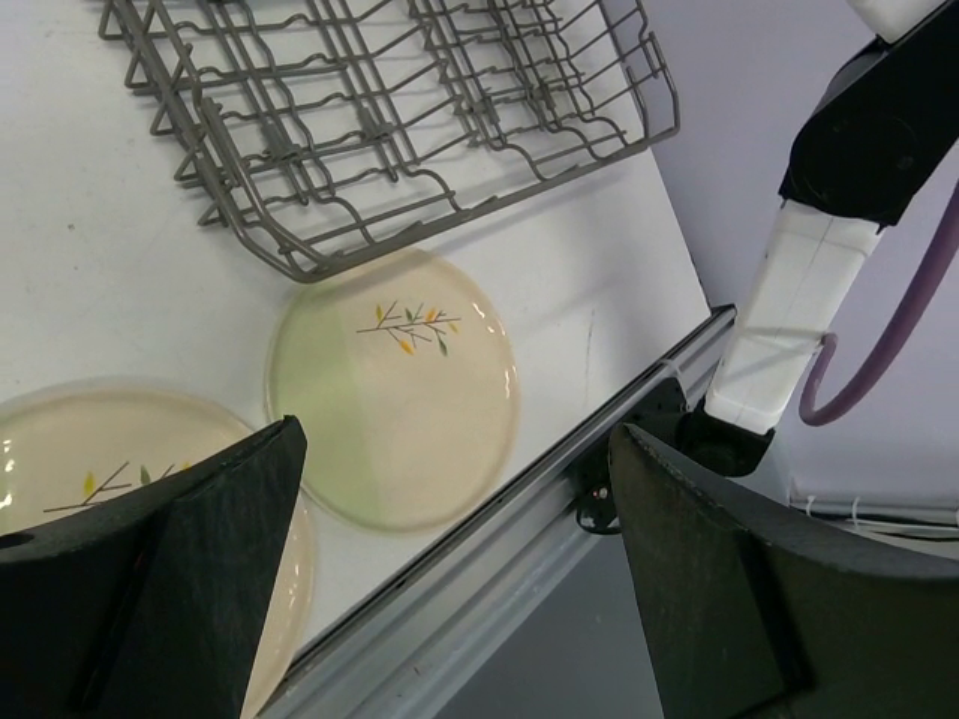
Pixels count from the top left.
How far forward of the tool tip is the dish rack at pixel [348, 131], along the tool axis? Answer in a sentence.
The forward offset of the dish rack from the gripper's fingertips along the tool axis is 32.7 cm.
Must the jaws be moved left so they line up with the dish rack?
Yes
